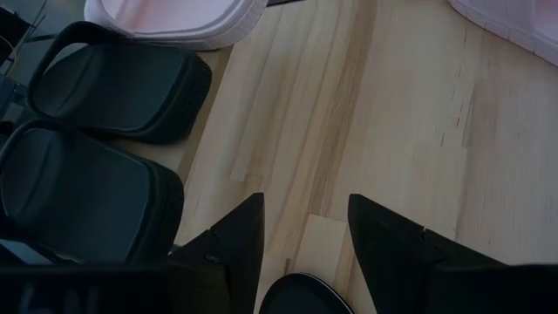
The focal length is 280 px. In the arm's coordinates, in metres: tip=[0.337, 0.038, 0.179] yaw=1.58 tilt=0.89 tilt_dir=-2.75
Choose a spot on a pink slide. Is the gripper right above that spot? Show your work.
Pink slide: at (200, 24)
Spot straight below the gripper: (377, 261)
Error right in the picture ≈ -0.085 m
Error up in the picture ≈ 0.161 m
Picture right, in the arm's axes = (cos(yaw), sin(yaw)) = (cos(1.58), sin(1.58)) = (-0.009, 1.000)
Picture up, in the arm's axes = (-sin(yaw), cos(yaw)) = (-1.000, -0.009)
Move = error right × picture right + error up × picture up = -0.085 × (-0.009, 1.000) + 0.161 × (-1.000, -0.009) = (-0.160, -0.086) m
Target = tip + move = (0.337, 0.038) + (-0.160, -0.086) = (0.177, -0.048) m
Length of the move = √((-0.160)² + (-0.086)²) = 0.182 m
Lined up (within 0.02 m)? 0.182 ≥ 0.02, so no
